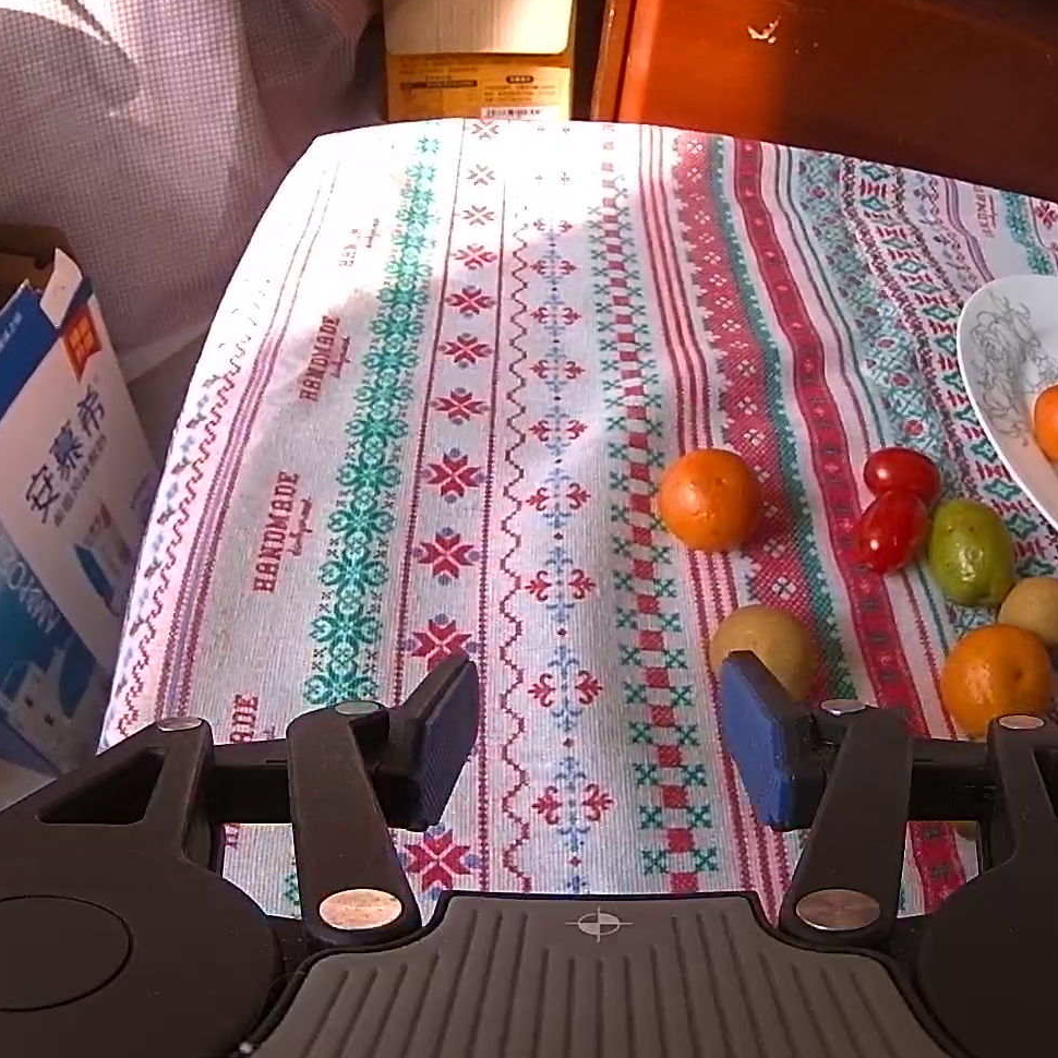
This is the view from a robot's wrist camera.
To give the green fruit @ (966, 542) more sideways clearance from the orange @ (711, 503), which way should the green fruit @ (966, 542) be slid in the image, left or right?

right

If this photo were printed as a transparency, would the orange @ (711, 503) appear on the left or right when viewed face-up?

right

